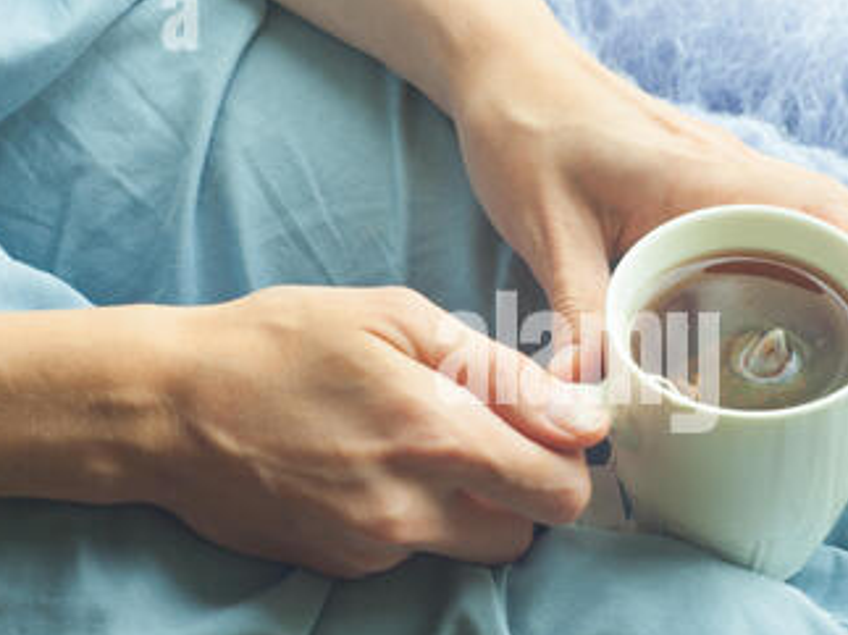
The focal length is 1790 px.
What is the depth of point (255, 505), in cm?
54.9
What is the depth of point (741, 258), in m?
0.540
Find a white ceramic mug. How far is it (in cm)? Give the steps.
Pixel: (744, 450)
Edge pixels: (739, 562), (752, 205)
Size in pixels = √((752 − 739)² + (562 − 205)²) = 357 px
Actual size ≈ 10.3 cm
Distance from the camera = focal length × actual size ÷ size in pixels = 1790 × 10.3 ÷ 357 = 51.6 cm
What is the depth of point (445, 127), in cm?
67.8
